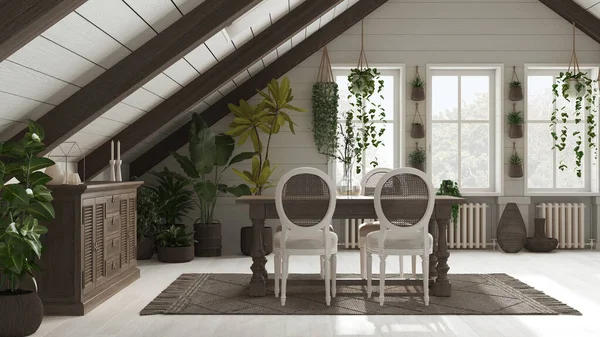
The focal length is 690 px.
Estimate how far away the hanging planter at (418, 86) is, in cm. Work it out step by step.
Edges: (417, 67), (417, 101)
Actual size ≈ 41.7 cm
Size in pixels = 101 − 67 = 34 px
Depth = focal length × actual size / size in pixels = 690 × 41.7 / 34 = 846.3 cm
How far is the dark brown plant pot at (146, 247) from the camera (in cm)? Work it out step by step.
Edges: (146, 236), (146, 260)
Actual size ≈ 25.3 cm
Size in pixels = 260 − 236 = 24 px
Depth = focal length × actual size / size in pixels = 690 × 25.3 / 24 = 727.4 cm
